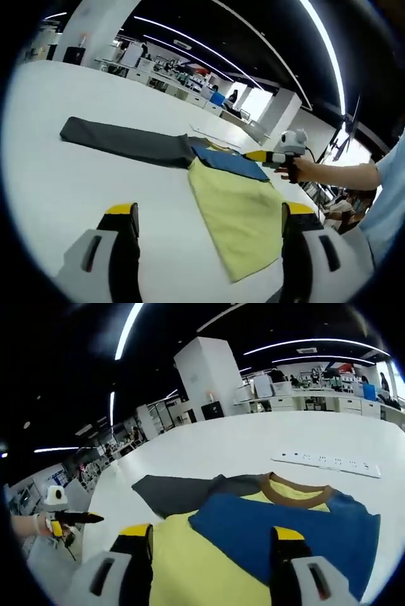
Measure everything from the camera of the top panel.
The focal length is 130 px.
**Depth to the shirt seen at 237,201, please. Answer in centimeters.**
27 cm

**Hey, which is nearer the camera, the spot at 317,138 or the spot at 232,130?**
the spot at 232,130

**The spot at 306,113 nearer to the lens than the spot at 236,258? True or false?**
false

